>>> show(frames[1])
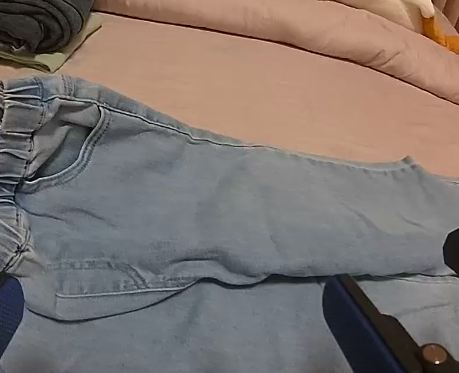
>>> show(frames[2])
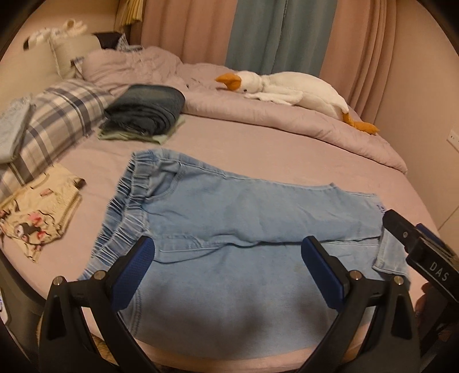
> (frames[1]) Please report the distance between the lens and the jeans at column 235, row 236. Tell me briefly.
Somewhere near 10.3 inches.
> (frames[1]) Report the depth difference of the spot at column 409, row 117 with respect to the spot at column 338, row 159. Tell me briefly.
By about 5.9 inches.
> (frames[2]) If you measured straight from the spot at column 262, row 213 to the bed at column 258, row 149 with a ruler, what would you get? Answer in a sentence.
That's roughly 10.1 inches.
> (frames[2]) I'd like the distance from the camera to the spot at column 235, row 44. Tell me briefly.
41.4 inches or so.
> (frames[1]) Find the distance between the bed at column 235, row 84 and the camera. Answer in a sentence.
Its depth is about 19.0 inches.
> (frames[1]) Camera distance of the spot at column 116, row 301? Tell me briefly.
Estimated at 8.8 inches.
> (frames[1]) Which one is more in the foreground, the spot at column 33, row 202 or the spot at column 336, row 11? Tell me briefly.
The spot at column 33, row 202, it seems.
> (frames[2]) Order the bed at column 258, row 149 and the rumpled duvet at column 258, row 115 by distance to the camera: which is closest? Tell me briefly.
Closer: the bed
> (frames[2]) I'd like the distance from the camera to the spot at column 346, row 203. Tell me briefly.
Somewhere near 14.0 inches.
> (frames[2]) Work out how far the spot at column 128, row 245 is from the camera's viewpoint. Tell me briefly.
Estimated at 7.8 inches.
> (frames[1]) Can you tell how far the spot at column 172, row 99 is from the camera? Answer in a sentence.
It's roughly 16.6 inches from the lens.
